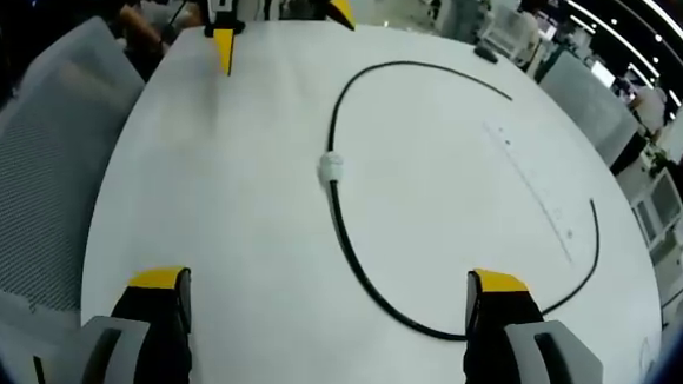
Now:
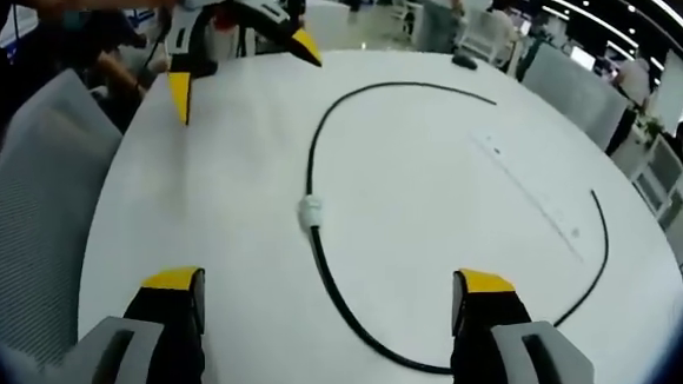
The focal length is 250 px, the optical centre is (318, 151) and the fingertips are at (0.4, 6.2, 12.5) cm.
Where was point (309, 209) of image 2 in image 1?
[330, 165]
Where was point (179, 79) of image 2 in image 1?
[224, 34]
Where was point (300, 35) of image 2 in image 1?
[337, 1]
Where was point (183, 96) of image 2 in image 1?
[227, 49]
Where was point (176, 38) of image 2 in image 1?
out of view
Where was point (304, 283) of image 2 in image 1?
[319, 236]
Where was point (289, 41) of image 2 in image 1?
[326, 5]
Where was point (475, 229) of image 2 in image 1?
[480, 212]
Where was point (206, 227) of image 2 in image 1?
[227, 175]
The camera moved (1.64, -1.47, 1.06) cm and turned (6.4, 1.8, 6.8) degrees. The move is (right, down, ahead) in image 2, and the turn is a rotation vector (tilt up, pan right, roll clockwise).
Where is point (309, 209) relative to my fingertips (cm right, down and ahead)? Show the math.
Match in image 1: (330, 165)
Lens distortion: small
With the camera's turn undone = (330, 165) rotated by (-6.4, -1.8, -6.8) degrees = (326, 192)
Shift in x = 326 − 309 = 17 px
Pixels from centre = 326 − 318 = 8 px
Depth = (focal length × move right − pixels from centre × move ahead) / shift = (250 × 1.64 − 8 × 1.06) / 17 = (410 − 8.48) / 17 = 401.52 / 17 = 23.6 cm
Right of the camera = (x − centre x) × depth / focal length = (309 − 318) × 23.6 / 250 = -0.8 cm
Down from the camera = (y − centre y) × depth / focal length = (209 − 151) × 23.6 / 250 = 5.5 cm
Offset = (right, down, depth) − fingertips = (-0.8, 5.5, 23.6) − (0.4, 6.2, 12.5) = (-1.2, -0.7, 11.1) cm
Is that point where the fingertips would close? no
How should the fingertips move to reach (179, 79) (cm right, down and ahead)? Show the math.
Match in image 1: (224, 34)
Lens distortion: too large to triangulate
Depth ≈ 21.1 cm
Right of the camera ≈ -13.6 cm
Down from the camera ≈ -7.1 cm
Offset = (right, down, depth) − fingertips = (-13.6, -7.1, 21.1) − (0.4, 6.2, 12.5) = (-14.0, -13.3, 8.6) cm
Is that point where the fingertips would close? no
